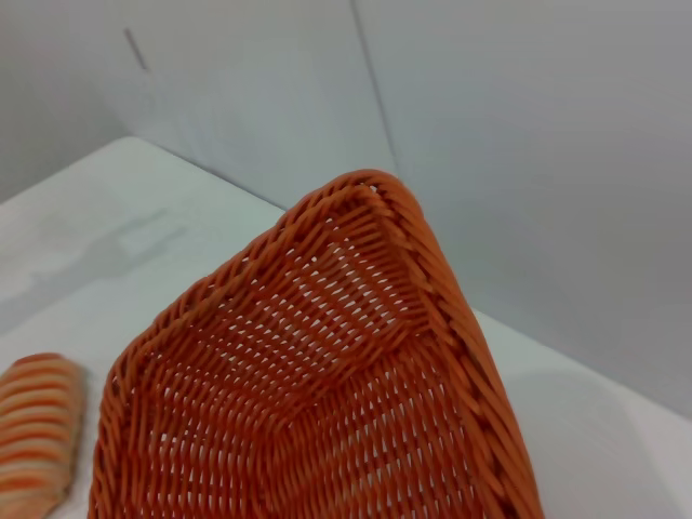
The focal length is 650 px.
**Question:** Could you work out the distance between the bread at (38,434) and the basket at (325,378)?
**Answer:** ~192 mm

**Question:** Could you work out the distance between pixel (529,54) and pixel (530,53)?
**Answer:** ~1 mm

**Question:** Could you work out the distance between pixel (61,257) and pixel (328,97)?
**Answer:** ~378 mm

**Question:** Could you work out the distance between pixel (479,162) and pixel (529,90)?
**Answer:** ~65 mm

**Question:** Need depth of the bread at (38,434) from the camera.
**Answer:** ~429 mm

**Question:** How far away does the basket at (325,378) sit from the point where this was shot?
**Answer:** ~412 mm

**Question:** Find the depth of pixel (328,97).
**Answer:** ~429 mm

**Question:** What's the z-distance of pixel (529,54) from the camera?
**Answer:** ~282 mm

